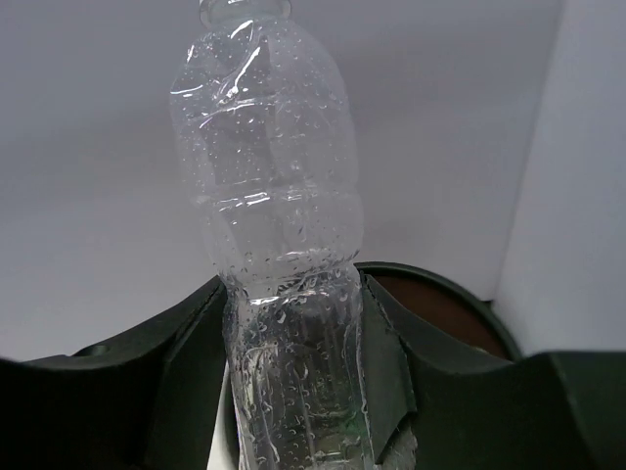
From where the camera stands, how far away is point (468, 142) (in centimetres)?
37.9

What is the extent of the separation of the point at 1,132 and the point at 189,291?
235 millimetres

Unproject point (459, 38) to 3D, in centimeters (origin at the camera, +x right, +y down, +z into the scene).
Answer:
(12.0, -16.7, 31.3)

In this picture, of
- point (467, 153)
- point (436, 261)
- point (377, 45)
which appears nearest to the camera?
point (377, 45)

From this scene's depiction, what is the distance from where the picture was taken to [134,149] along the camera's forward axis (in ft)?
1.091

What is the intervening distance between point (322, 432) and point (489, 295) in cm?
51.2

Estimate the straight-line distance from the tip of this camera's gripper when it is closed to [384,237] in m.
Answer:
0.311

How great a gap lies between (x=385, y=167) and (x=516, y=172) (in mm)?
151

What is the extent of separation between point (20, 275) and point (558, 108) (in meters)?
0.556

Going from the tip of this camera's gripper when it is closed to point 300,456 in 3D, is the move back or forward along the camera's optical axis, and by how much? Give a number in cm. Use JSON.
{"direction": "back", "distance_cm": 3.9}

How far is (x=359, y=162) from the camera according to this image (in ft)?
1.233

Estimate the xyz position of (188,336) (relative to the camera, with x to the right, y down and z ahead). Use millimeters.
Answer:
(-29, 22, 88)

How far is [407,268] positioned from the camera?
30.3 centimetres

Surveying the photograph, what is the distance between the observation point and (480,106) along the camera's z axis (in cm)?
35.6

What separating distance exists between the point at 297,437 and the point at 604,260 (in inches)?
13.16

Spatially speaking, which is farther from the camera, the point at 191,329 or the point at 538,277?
the point at 538,277

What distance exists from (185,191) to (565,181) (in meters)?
0.357

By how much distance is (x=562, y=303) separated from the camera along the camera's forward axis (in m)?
0.395

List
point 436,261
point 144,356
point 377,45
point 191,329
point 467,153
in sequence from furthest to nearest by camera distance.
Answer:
point 436,261 > point 467,153 > point 377,45 > point 191,329 > point 144,356

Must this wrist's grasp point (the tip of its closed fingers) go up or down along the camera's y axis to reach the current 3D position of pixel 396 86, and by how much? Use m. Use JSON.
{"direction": "up", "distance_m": 0.151}

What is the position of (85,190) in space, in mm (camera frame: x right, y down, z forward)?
(-210, -47, 351)

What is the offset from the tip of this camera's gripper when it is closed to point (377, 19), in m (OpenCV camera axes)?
(0.056, -0.189, 0.146)

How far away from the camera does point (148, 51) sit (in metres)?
0.286

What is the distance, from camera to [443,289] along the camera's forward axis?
0.929 ft

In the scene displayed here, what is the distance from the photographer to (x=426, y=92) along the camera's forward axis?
339 mm

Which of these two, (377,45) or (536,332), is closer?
(377,45)

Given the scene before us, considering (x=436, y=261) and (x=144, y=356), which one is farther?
(x=436, y=261)
